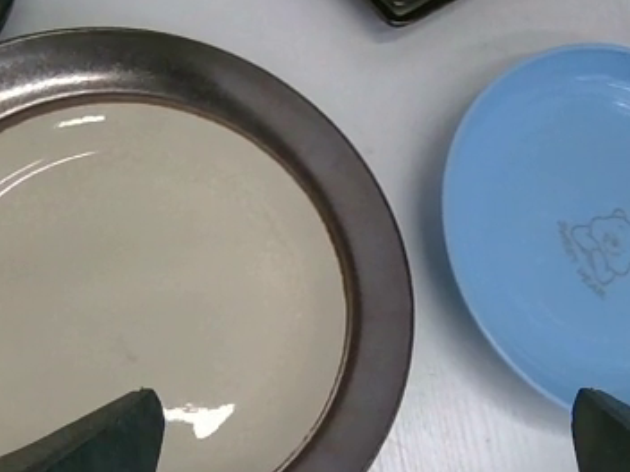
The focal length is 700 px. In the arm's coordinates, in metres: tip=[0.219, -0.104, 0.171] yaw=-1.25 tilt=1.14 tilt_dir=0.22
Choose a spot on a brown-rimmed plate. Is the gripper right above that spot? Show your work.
Brown-rimmed plate: pixel (92, 215)
Spot straight below the gripper: (296, 448)
Offset right in the image: about -0.086 m
Offset up in the image: about 0.093 m
Image right, in the arm's axes = (cos(yaw), sin(yaw)) = (cos(-1.25), sin(-1.25)) = (0.315, -0.949)
Image up, in the arm's axes = (-sin(yaw), cos(yaw)) = (0.949, 0.315)
Move = offset right * image right + offset up * image up = -0.086 * (0.315, -0.949) + 0.093 * (0.949, 0.315) = (0.061, 0.111) m
Target = tip + move = (0.219, -0.104) + (0.061, 0.111) = (0.280, 0.007) m
Length of the move = sqrt(0.061^2 + 0.111^2) = 0.127 m
Lined up (within 0.02 m)? 0.127 >= 0.02, so no
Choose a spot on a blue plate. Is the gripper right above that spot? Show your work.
Blue plate: pixel (621, 226)
Spot straight below the gripper: (296, 448)
Offset right in the image: about 0.170 m
Offset up in the image: about 0.121 m
Image right, in the arm's axes = (cos(yaw), sin(yaw)) = (cos(-1.25), sin(-1.25)) = (0.315, -0.949)
Image up, in the arm's axes = (-sin(yaw), cos(yaw)) = (0.949, 0.315)
Move = offset right * image right + offset up * image up = 0.170 * (0.315, -0.949) + 0.121 * (0.949, 0.315) = (0.168, -0.123) m
Target = tip + move = (0.219, -0.104) + (0.168, -0.123) = (0.387, -0.227) m
Length of the move = sqrt(0.168^2 + (-0.123)^2) = 0.208 m
Lined up (within 0.02 m)? 0.208 >= 0.02, so no
